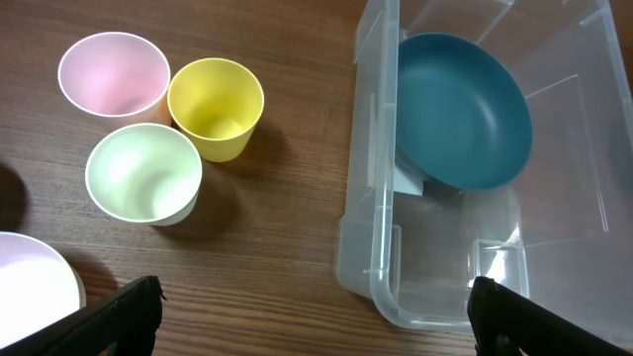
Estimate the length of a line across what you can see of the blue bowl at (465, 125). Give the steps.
Actual size ≈ 18.3 cm
Opposite edges: (464, 40), (464, 189)
Size in the image = 189 - 40 = 149 px
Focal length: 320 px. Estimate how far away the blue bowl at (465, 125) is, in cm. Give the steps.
Distance = focal length × actual size / size in the image = 320 × 18.3 / 149 = 39.3 cm
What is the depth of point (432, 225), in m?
0.375
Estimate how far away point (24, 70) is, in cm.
31.0
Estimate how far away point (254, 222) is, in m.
0.324
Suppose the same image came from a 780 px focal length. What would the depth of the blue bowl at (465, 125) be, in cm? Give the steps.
Distance = focal length × actual size / size in the image = 780 × 18.3 / 149 = 95.8 cm
